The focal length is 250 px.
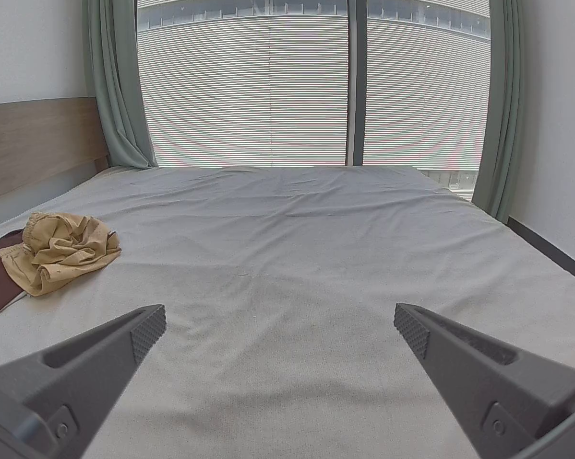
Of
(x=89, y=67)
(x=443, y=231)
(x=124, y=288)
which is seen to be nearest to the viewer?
(x=124, y=288)

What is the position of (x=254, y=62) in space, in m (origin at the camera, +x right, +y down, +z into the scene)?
(-0.195, -0.978, 1.242)

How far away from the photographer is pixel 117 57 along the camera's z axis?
1026 millimetres

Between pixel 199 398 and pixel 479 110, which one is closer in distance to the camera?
pixel 199 398

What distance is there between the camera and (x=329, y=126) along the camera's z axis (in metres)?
1.459

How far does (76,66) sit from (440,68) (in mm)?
2269

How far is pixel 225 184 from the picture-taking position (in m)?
1.121

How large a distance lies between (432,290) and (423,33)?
1492 mm

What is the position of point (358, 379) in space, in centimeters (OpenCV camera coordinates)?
(10.3, 22.1, 33.7)

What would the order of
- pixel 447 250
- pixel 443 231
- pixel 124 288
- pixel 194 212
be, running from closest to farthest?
pixel 124 288, pixel 447 250, pixel 443 231, pixel 194 212

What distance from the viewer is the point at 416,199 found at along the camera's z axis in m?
0.947

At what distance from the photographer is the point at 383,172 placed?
4.230 feet

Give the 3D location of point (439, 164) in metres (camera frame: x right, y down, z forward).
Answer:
(1.013, -0.393, 1.451)

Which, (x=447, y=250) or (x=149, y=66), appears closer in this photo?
(x=447, y=250)

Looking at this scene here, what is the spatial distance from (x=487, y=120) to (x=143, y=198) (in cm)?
198.3

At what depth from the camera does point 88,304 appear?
43.9 cm

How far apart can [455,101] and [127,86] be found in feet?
6.675

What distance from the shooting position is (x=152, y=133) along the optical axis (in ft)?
4.527

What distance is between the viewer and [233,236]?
70.7cm

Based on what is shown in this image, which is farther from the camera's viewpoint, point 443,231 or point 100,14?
point 100,14

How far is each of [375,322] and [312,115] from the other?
131.6 cm

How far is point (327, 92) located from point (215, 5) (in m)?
0.886

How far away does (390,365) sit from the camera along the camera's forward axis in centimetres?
35.1
